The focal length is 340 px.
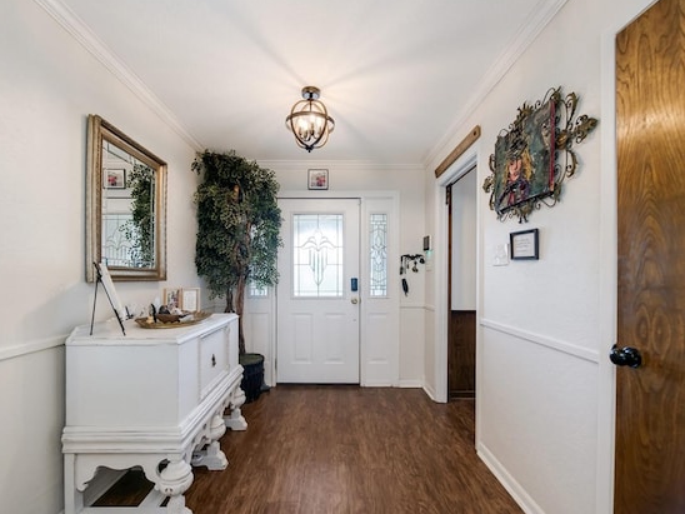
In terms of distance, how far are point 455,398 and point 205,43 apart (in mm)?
3524

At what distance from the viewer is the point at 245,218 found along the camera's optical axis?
125 inches

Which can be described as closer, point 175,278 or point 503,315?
point 503,315

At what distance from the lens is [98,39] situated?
1733 mm

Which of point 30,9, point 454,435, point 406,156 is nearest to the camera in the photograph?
point 30,9

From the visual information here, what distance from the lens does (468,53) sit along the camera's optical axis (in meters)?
1.95

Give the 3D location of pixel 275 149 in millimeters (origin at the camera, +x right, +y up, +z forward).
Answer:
(-672, 1064, 3358)

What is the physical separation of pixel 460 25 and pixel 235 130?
1.91m

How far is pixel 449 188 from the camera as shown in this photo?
132 inches

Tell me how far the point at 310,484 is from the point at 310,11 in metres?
2.50

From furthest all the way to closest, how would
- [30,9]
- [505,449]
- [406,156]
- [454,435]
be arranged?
[406,156]
[454,435]
[505,449]
[30,9]

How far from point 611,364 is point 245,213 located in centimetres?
275

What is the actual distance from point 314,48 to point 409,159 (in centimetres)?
205

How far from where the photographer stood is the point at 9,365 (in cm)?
129

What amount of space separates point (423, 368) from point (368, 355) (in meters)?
0.61

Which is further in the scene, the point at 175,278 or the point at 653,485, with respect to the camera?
the point at 175,278

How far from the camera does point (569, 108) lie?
150cm

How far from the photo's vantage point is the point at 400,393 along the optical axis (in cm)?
353

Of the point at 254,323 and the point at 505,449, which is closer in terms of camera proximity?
the point at 505,449

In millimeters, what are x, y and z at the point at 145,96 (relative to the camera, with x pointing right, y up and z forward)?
(-1321, 1069, 2224)

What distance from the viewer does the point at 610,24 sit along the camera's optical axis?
4.30ft

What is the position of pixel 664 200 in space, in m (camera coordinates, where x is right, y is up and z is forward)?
(0.99, 0.17, 1.11)

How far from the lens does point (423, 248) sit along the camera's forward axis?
3749 mm
